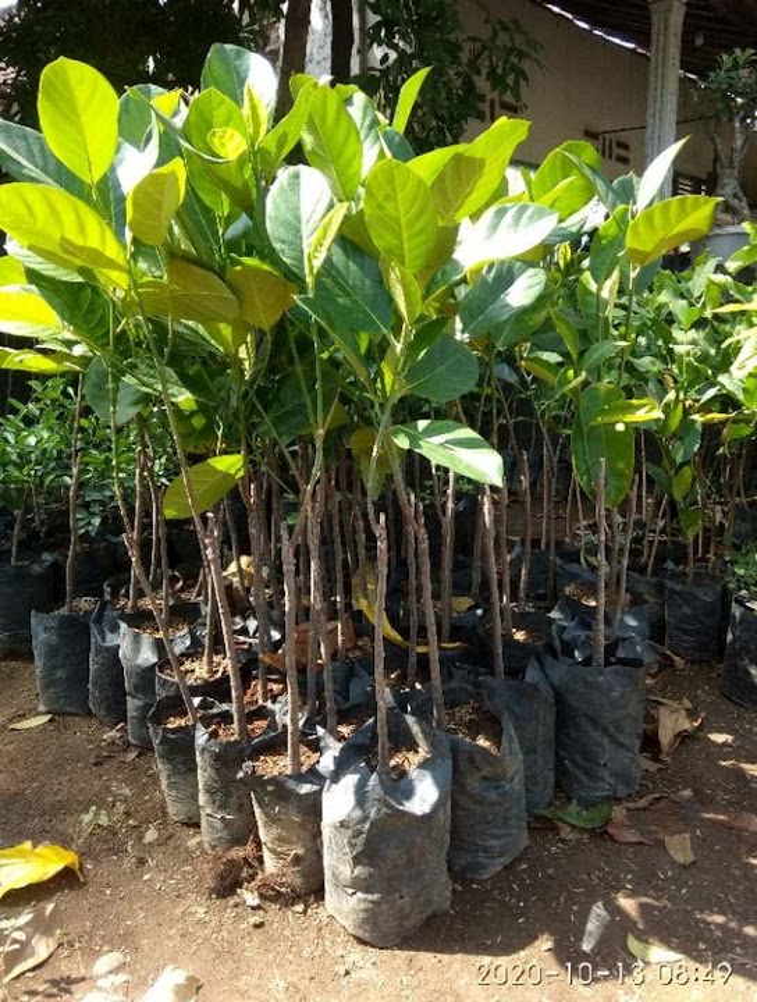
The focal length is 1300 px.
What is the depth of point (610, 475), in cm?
138.2
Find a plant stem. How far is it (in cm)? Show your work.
Pixel: (290, 653)
Edge pixels: (284, 519), (295, 773)
Size in the image = √((295 - 284)² + (773 - 519)²) = 254 px
True size ≈ 24.2 cm
Depth = focal length · true size / size in the image = 1300 · 24.2 / 254 = 123.9 cm
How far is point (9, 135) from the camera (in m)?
1.129
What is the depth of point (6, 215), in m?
1.017
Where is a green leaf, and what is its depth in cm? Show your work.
Pixel: (78, 117)
Edge pixels: (61, 57), (96, 181)
Size in the image = √((96 - 61)² + (181 - 57)²) = 129 px
True size ≈ 10.2 cm
Depth = focal length · true size / size in the image = 1300 · 10.2 / 129 = 102.8 cm
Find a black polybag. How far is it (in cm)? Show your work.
Pixel: (387, 835)
Edge pixels: (376, 944), (398, 713)
Size in the image = √((398 - 376)² + (944 - 713)²) = 232 px
True size ≈ 21.6 cm
Depth = focal length · true size / size in the image = 1300 · 21.6 / 232 = 121.0 cm
